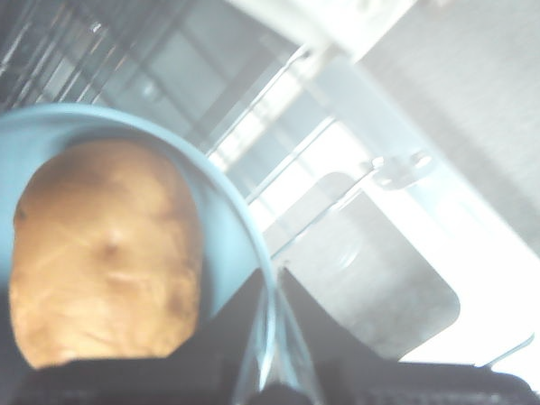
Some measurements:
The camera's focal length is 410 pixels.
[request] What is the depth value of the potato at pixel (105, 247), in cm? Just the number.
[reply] 12.1
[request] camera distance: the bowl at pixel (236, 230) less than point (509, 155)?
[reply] yes
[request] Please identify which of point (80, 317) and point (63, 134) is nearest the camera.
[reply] point (80, 317)
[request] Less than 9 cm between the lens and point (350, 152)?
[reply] no
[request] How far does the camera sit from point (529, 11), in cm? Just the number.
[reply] 18.4
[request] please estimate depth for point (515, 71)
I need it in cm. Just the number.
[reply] 19.0
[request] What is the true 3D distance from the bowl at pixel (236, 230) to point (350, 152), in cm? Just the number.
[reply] 7.6
